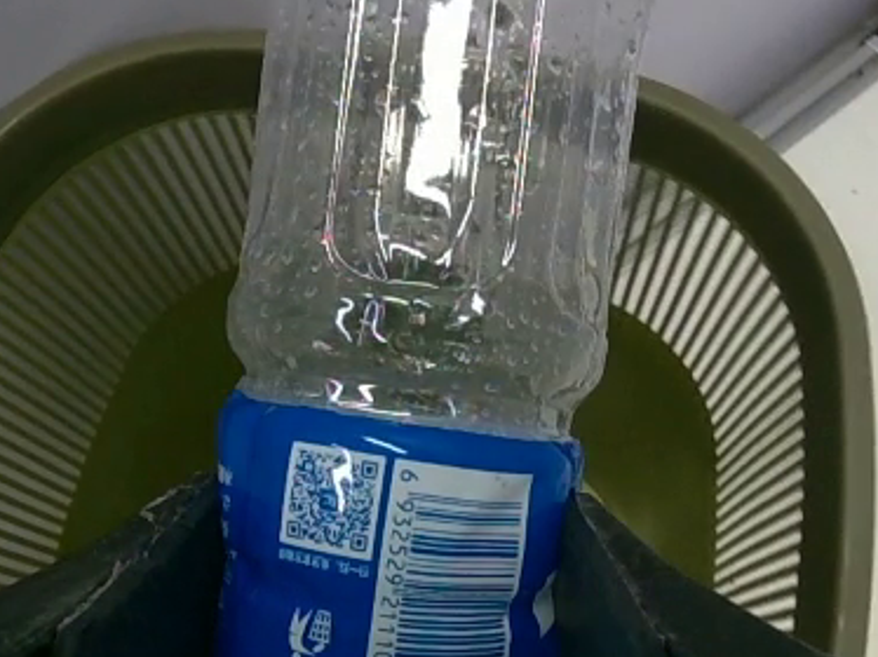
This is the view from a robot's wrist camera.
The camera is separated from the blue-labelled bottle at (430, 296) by 13 centimetres.
